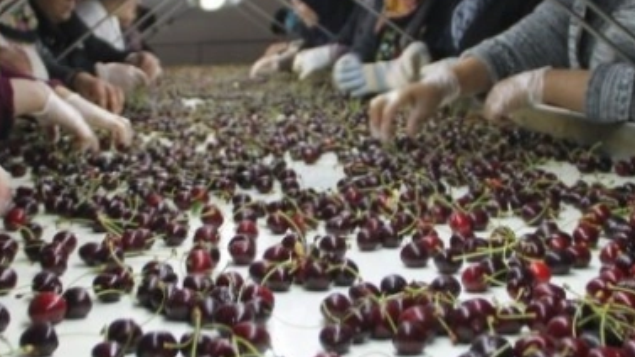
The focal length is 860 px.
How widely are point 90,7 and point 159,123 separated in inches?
119

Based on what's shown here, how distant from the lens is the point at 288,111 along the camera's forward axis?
160 inches

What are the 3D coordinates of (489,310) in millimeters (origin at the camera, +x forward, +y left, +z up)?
(1041, -207, -160)

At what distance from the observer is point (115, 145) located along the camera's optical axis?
294 cm

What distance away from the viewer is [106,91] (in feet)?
12.7

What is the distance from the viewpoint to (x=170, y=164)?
2.40 m

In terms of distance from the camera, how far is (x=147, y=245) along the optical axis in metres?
1.49

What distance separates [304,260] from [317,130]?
2.00 meters

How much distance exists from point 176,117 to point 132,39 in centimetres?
384

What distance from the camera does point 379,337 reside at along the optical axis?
1.02m

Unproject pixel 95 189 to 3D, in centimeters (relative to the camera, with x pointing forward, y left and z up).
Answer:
(207, 54, -3)

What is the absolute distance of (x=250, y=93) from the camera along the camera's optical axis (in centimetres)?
545

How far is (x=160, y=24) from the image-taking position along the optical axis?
811cm

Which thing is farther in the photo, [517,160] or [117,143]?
[117,143]

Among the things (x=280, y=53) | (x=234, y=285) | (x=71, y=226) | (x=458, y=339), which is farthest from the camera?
(x=280, y=53)

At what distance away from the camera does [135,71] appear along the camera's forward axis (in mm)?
5384

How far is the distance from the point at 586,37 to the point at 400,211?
57.9 inches

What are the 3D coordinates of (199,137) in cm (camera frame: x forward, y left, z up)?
(316, 43, 15)

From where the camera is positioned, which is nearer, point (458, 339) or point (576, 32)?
point (458, 339)

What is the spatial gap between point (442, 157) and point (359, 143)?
0.46 meters

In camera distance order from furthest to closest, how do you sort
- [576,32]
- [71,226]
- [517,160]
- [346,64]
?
[346,64] → [576,32] → [517,160] → [71,226]

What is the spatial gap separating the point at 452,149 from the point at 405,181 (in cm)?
61

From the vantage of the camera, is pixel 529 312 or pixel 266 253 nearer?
pixel 529 312
